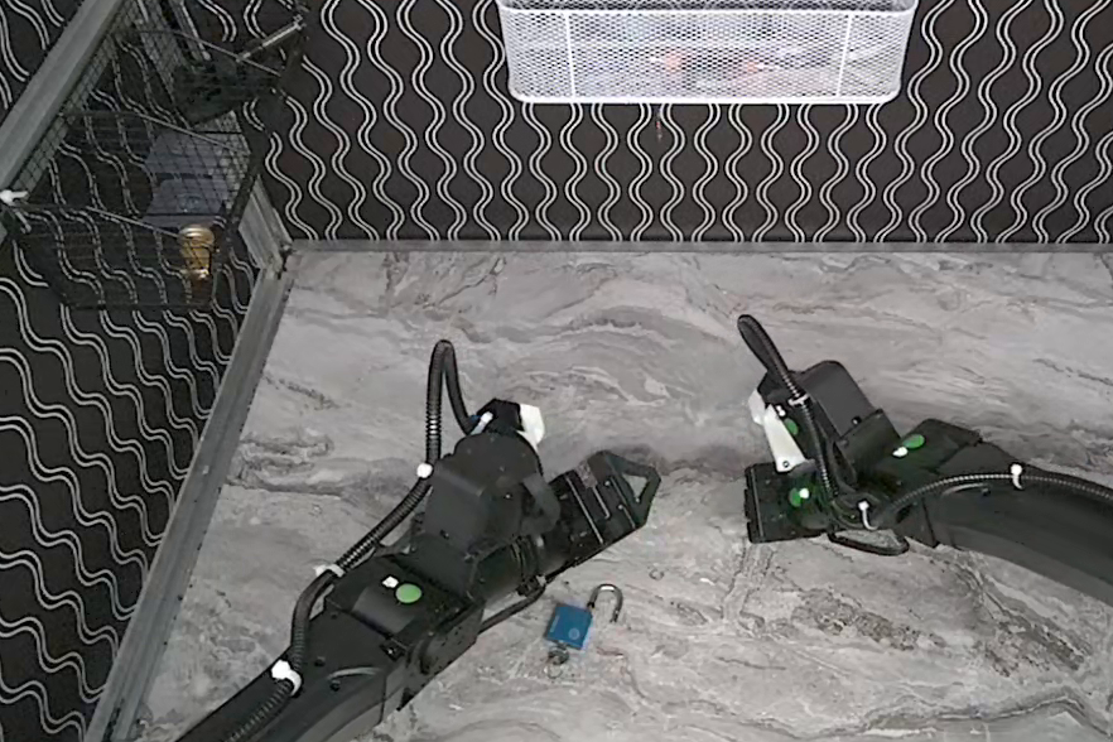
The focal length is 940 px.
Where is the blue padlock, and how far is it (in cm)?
(569, 626), 90.2 cm
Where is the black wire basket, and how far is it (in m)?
(133, 189), 0.945 m
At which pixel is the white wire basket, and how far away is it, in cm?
(827, 30), 95.8 cm
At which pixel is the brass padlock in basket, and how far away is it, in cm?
(197, 240), 82.2 cm
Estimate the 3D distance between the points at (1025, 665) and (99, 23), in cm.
104.5
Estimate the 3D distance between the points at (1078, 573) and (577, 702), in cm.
49.3
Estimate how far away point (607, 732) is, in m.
0.850
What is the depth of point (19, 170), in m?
0.735
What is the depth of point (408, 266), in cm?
120.4
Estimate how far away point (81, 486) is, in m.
0.865
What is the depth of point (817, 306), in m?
1.164
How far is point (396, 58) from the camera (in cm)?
105.4
